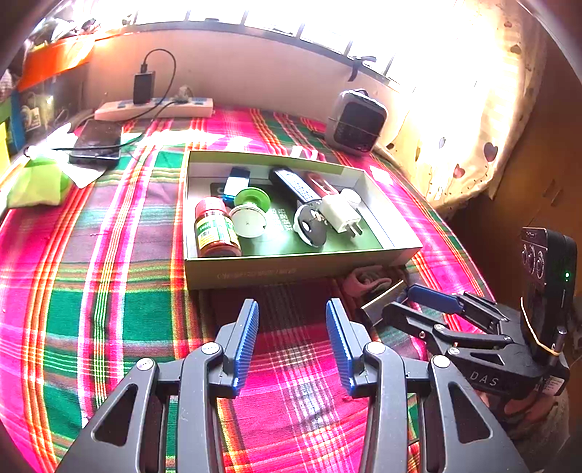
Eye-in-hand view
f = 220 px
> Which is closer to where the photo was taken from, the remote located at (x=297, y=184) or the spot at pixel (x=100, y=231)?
spot at pixel (x=100, y=231)
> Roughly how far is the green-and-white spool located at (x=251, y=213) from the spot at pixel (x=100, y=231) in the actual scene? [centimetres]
14.3
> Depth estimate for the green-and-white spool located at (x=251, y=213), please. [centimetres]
17.7
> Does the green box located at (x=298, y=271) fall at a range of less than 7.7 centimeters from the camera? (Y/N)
N
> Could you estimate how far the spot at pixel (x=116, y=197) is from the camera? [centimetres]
17.8
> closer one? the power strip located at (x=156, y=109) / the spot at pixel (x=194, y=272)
spot at pixel (x=194, y=272)
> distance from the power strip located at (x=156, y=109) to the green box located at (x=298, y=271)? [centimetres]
40.8
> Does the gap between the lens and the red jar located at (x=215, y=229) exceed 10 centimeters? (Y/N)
Y
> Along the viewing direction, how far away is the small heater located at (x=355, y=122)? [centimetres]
39.2
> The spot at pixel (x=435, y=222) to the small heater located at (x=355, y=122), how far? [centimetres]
25.9
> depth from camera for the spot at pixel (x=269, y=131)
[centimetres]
39.6
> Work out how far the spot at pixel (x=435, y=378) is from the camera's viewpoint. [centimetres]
5.5
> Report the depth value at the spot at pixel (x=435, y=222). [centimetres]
38.0
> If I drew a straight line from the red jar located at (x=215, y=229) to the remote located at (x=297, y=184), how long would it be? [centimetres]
12.3
